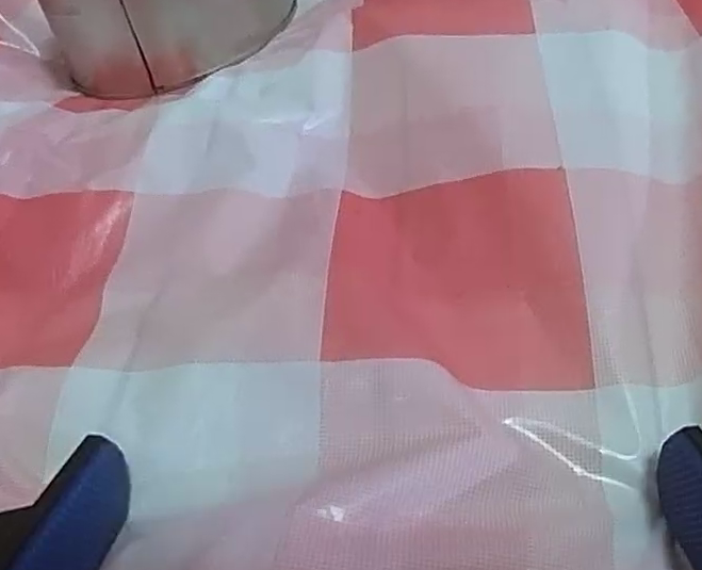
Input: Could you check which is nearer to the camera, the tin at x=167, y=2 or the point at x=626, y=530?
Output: The point at x=626, y=530, I think.
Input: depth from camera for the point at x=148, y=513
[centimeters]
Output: It's 11.0 cm away.
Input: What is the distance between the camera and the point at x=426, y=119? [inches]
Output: The depth is 6.5 in.
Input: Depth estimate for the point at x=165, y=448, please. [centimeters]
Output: Close to 12.0 cm.
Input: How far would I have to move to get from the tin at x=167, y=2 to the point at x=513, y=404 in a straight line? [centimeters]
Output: Around 16.9 cm.
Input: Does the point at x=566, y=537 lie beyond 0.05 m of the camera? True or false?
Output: True.
